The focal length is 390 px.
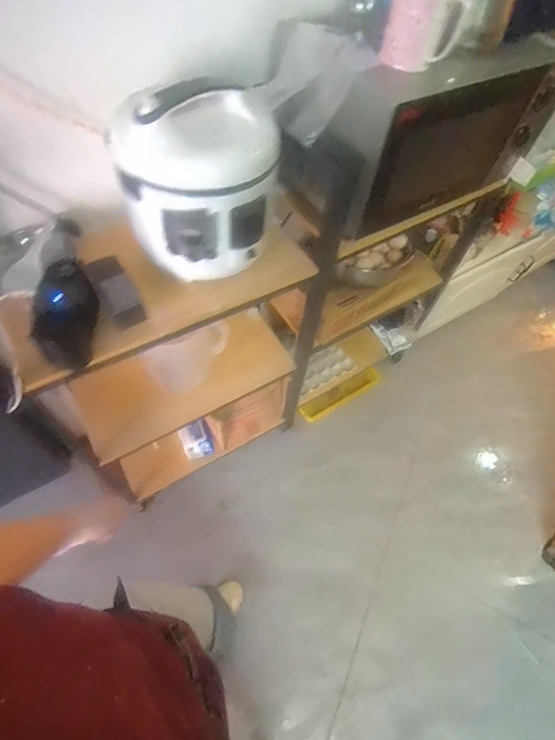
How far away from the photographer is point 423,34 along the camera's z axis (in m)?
0.537

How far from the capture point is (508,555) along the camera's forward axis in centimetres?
138.6

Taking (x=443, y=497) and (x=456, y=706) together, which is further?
(x=443, y=497)

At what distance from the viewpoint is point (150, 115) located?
0.508 meters

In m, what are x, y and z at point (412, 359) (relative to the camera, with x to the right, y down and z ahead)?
(0.588, -0.049, 1.699)

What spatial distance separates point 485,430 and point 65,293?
5.040 feet

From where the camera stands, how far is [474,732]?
110.4cm

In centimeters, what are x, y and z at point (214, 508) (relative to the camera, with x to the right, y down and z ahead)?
(-21.7, 47.0, 135.4)

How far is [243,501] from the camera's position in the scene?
1398 mm

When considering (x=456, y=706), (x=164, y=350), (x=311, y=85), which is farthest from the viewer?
(x=456, y=706)

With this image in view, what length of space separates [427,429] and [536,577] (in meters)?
0.587

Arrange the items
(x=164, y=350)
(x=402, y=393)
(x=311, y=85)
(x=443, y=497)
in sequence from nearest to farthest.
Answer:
(x=311, y=85) → (x=164, y=350) → (x=443, y=497) → (x=402, y=393)

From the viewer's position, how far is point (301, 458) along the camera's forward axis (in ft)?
4.888

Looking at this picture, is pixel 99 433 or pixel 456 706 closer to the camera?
pixel 99 433

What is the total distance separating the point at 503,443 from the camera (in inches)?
59.88

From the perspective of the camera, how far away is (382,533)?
1.373 metres

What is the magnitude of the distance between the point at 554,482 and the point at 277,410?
1066mm

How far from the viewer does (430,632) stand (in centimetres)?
119.9

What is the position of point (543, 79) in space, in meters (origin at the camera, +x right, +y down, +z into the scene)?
(0.480, -0.524, 0.684)

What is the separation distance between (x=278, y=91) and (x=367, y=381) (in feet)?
3.739

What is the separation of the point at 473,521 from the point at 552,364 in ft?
2.898

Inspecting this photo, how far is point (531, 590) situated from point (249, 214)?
154.1cm
